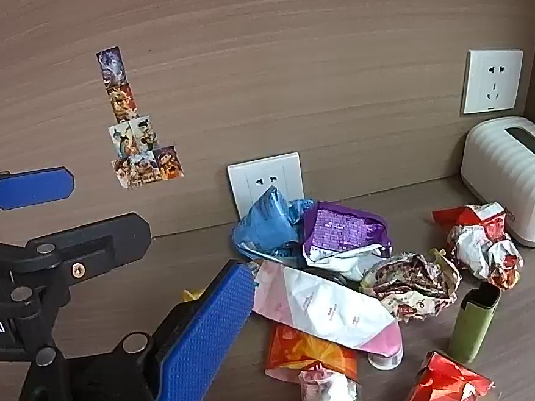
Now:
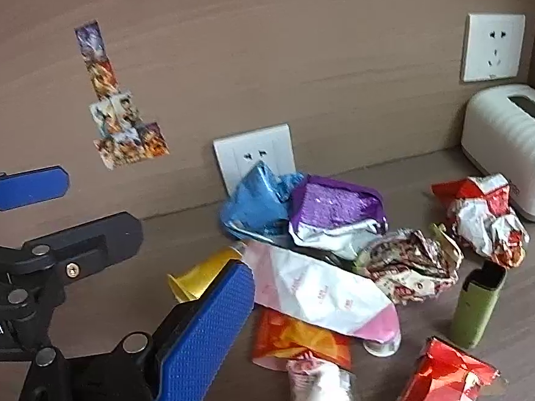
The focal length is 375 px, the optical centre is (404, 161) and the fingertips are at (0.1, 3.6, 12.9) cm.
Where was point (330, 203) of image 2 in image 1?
[339, 228]
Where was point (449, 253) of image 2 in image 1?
[448, 275]
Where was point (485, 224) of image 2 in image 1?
[482, 249]
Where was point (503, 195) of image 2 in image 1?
[499, 222]
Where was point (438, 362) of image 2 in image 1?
[438, 374]
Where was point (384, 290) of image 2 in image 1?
[388, 309]
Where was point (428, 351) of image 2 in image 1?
[429, 364]
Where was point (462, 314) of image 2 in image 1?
[460, 331]
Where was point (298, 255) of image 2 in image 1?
[308, 275]
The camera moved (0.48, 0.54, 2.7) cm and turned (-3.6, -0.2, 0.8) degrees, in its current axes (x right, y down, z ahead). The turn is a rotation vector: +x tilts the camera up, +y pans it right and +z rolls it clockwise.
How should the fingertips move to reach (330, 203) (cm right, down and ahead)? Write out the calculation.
Same point in image 1: (339, 228)
Lens distortion: too large to triangulate
Estimated depth ≈ 32.3 cm
Right of the camera = (x − centre x) × depth / focal length = (330 − 404) × 32.3 / 375 = -6.4 cm
Down from the camera = (y − centre y) × depth / focal length = (203 − 161) × 32.3 / 375 = 3.6 cm
From the fingertips = (right, down, depth) − fingertips = (-6.4, 3.6, 32.3) − (0.1, 3.6, 12.9) = (-6.5, 0.0, 19.4) cm
Between the fingers? no
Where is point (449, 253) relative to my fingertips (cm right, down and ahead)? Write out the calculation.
Same point in image 1: (448, 275)
Lens distortion: small
With the camera's turn undone = (448, 275) rotated by (3.6, 0.2, -0.8) degrees = (450, 249)
Parallax in y = 249 − 253 = -4 px, too small to triangulate
Estimated depth ≈ 29.7 cm
Right of the camera ≈ 3.7 cm
Down from the camera ≈ 7.4 cm
From the fingertips = (right, down, depth) − fingertips = (3.7, 7.4, 29.7) − (0.1, 3.6, 12.9) = (3.6, 3.8, 16.8) cm
Between the fingers? no
